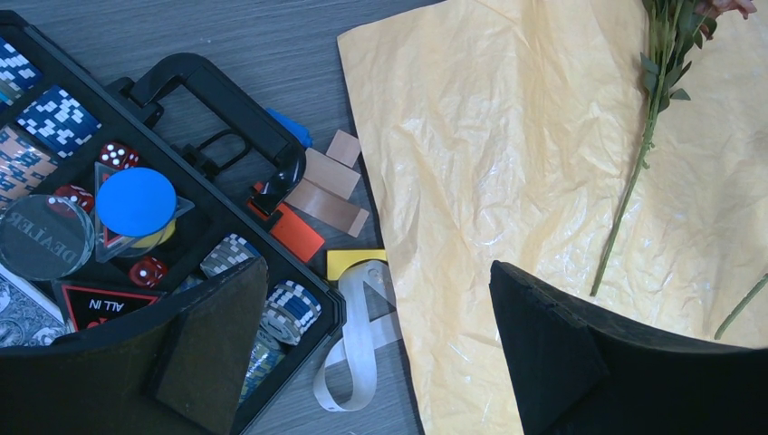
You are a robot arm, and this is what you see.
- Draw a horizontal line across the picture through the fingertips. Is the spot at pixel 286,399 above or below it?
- below
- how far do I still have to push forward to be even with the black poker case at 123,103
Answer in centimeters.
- approximately 16.3 centimeters
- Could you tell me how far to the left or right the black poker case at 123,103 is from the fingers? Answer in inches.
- 7.3 inches to the left
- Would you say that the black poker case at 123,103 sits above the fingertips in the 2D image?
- yes
